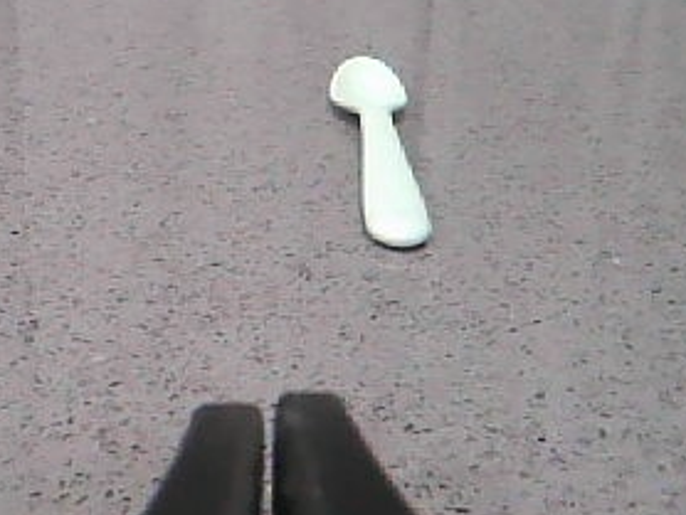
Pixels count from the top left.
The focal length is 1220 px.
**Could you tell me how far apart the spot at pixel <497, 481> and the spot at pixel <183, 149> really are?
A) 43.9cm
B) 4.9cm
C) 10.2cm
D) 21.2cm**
D

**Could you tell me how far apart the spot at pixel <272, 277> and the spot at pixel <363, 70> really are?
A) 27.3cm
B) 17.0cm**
B

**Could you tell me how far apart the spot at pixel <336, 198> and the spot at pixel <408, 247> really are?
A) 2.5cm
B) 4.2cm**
B

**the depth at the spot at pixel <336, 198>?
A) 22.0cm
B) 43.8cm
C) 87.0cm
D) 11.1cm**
B

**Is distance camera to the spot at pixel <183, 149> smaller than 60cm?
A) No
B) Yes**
B

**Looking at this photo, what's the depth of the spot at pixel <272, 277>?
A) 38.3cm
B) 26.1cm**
A

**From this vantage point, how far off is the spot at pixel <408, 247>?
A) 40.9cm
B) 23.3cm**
A

